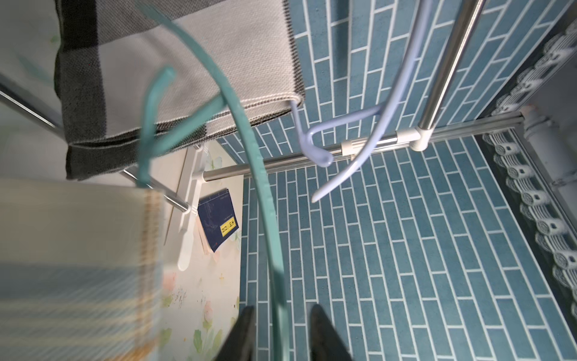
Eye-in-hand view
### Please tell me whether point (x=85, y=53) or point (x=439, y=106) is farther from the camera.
Point (x=439, y=106).

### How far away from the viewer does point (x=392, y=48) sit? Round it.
0.44 meters.

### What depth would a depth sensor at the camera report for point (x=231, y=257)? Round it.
0.66 meters.

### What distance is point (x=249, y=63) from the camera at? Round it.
0.15 meters.

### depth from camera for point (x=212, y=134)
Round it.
0.18 meters.

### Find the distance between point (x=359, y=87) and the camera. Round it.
0.53 meters.

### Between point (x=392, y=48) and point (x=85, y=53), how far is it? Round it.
0.52 meters.

